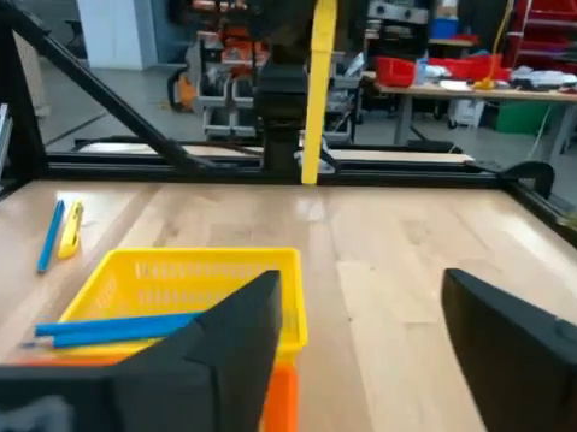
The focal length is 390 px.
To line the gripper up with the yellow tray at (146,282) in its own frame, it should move 15.6 centimetres left and 10.4 centimetres down.
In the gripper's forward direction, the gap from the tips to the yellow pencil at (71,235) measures 28.7 centimetres.
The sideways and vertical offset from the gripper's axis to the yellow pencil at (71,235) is 28.3 centimetres left and 10.8 centimetres down.
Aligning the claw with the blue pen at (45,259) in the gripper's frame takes 28.5 centimetres left and 11.5 centimetres down.
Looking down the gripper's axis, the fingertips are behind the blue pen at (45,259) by 24.4 centimetres.
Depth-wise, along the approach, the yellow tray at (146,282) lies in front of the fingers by 18.2 centimetres.
